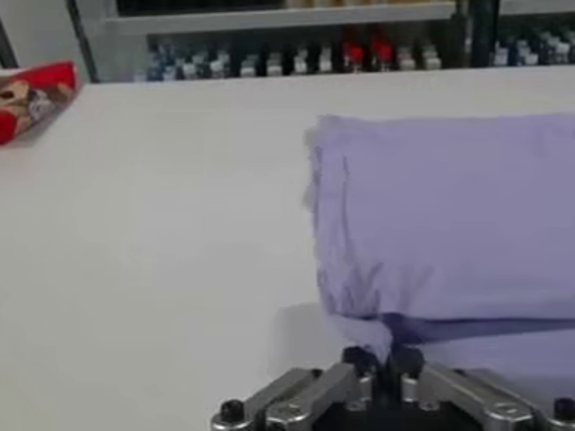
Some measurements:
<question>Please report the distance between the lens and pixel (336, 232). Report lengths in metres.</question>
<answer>Roughly 0.319 m from the viewpoint.</answer>
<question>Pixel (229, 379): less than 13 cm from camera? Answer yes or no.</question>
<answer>no</answer>
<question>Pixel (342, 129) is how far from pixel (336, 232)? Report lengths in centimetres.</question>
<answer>~15.5 cm</answer>
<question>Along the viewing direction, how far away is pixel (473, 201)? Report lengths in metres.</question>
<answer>That's 0.337 m.</answer>
